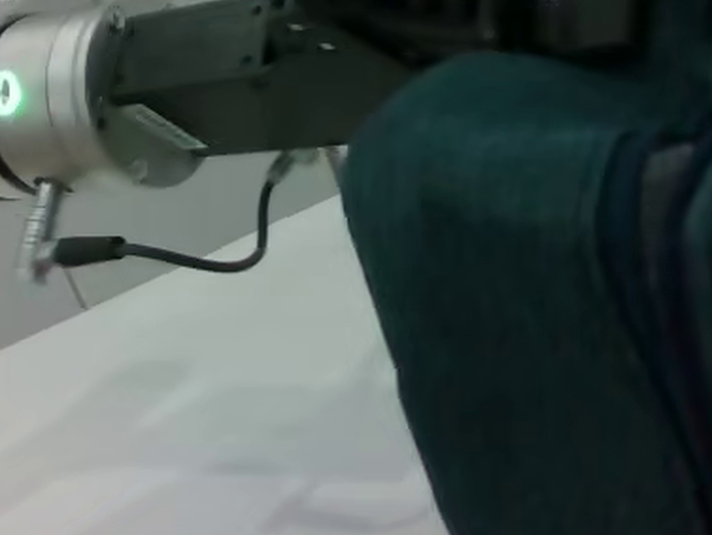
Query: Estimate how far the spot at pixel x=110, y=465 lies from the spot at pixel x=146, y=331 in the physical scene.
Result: 13.5 centimeters
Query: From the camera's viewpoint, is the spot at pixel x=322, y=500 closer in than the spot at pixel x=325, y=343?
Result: yes
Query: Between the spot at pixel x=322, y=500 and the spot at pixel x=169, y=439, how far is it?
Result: 10.5 centimeters
